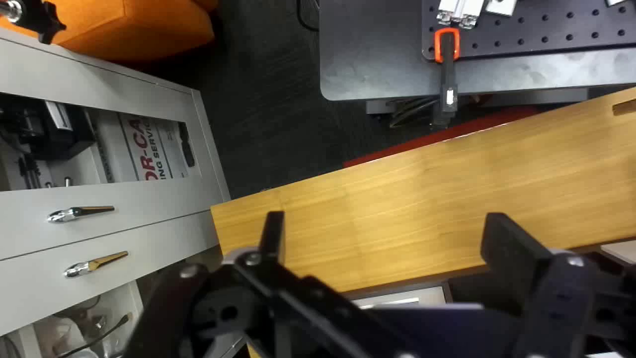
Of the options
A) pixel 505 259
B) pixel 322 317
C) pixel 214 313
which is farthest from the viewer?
pixel 505 259

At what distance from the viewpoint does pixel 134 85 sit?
1.095 m

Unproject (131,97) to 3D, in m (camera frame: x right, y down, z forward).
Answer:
(-0.545, -0.243, 1.070)

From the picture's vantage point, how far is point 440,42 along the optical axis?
1.463 feet

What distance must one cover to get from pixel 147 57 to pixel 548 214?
1.170 meters

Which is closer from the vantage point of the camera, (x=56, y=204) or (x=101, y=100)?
(x=56, y=204)

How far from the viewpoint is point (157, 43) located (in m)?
1.036

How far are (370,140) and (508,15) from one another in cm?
80.4

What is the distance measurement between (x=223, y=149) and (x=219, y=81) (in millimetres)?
258

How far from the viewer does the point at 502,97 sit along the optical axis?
1066 mm

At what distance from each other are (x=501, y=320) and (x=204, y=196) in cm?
121.5

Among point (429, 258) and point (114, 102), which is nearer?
point (429, 258)

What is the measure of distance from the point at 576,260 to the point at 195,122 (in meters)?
1.364

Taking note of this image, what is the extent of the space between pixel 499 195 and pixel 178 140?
41.78 inches

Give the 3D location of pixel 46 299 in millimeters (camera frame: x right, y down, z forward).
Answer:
(-488, 214, 657)

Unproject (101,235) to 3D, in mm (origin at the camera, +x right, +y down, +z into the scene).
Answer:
(-478, 121, 806)

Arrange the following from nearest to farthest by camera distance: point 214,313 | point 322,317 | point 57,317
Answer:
1. point 322,317
2. point 214,313
3. point 57,317

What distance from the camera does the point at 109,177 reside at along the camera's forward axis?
98.3 centimetres

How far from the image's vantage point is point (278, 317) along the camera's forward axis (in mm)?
95

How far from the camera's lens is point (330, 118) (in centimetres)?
126.7

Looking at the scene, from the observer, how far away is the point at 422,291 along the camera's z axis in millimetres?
773

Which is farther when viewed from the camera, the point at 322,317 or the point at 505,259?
the point at 505,259

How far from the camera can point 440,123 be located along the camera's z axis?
491 mm
